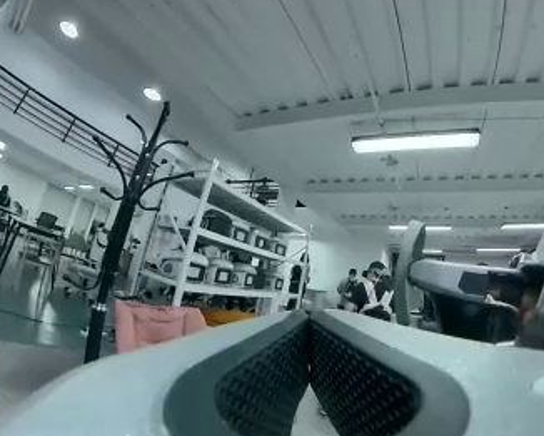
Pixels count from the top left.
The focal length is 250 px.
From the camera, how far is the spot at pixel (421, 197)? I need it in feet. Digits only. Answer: 11.6
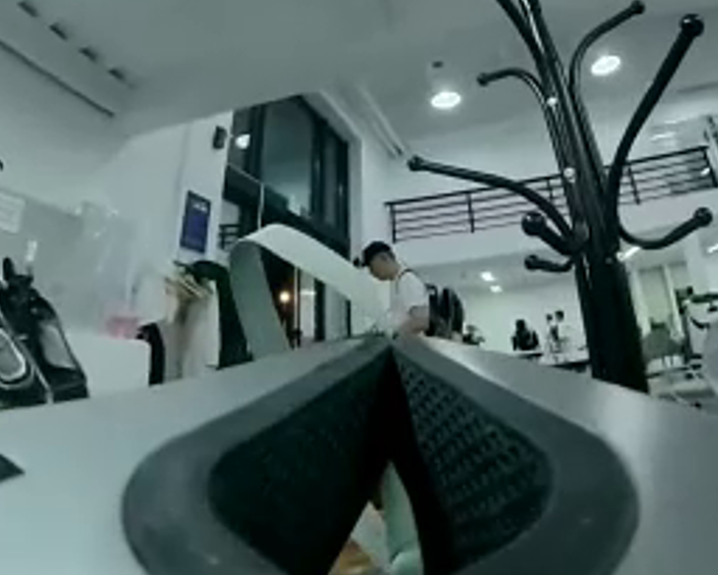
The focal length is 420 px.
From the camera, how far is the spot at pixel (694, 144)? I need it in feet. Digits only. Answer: 15.0
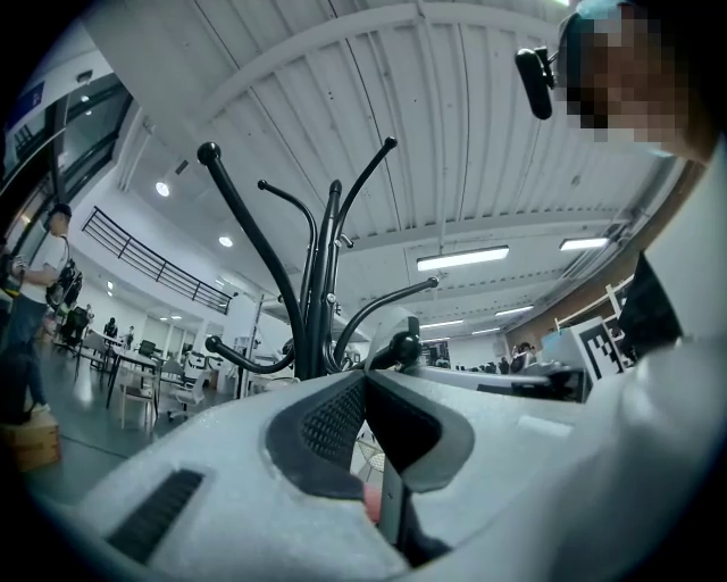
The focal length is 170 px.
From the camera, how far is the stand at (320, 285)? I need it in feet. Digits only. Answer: 0.7
